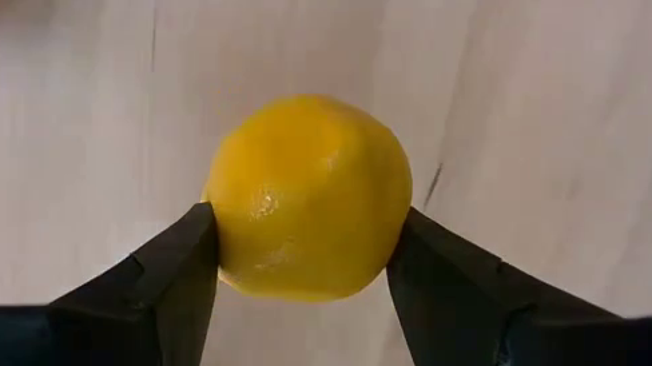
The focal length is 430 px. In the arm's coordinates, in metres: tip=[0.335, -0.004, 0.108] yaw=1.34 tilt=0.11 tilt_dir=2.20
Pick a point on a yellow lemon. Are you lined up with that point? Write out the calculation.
Yellow lemon: pixel (306, 198)
Where the gripper would land: (307, 221)
Gap right in the picture ≈ -0.003 m
Gap up in the picture ≈ 0.015 m
Picture right, in the arm's axes = (cos(yaw), sin(yaw)) = (cos(1.34), sin(1.34)) = (0.229, 0.973)
Picture up, in the arm's axes = (-sin(yaw), cos(yaw)) = (-0.973, 0.229)
Move = gap right * picture right + gap up * picture up = -0.003 * (0.229, 0.973) + 0.015 * (-0.973, 0.229) = (-0.015, 0.001) m
Goal = tip + move = (0.335, -0.004) + (-0.015, 0.001) = (0.320, -0.003) m
Length of the move = sqrt((-0.015)^2 + 0.001^2) = 0.015 m
Lined up (within 0.02 m)? 0.015 < 0.02, so yes
